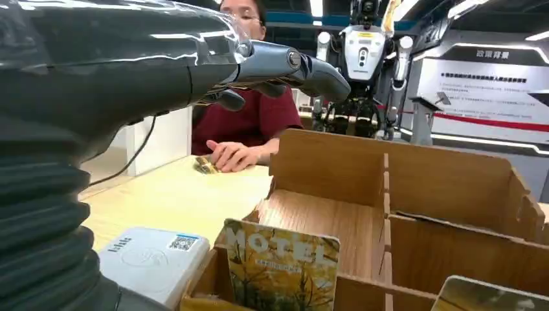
[request] Based on this photo, what's the distance between the spot at [350, 299] and the spot at [309, 273]? Answer in mm. Roughly is fine.
[reply] They're about 36 mm apart.
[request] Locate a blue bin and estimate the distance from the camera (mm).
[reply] No blue bin in view, so I can't say.
[request] How far does the camera sit from the spot at [212, 281]? Answer in mm. Roughly is fine.
[reply] About 159 mm from the camera.
[request] does the card located at [281, 268] exceed 270 mm in distance from the camera
[reply] No
